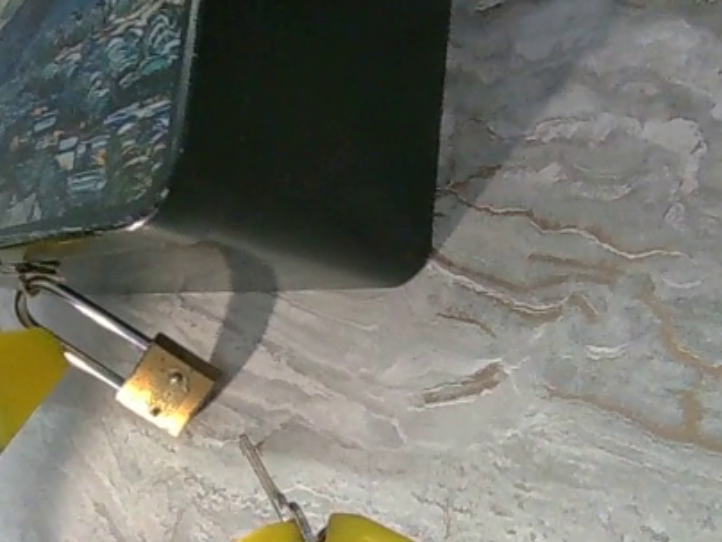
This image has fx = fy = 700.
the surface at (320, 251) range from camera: 16.3 centimetres
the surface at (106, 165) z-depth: 14.3 centimetres
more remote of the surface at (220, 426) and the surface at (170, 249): the surface at (220, 426)
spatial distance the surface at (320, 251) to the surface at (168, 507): 13.6 centimetres
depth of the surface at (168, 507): 24.5 centimetres
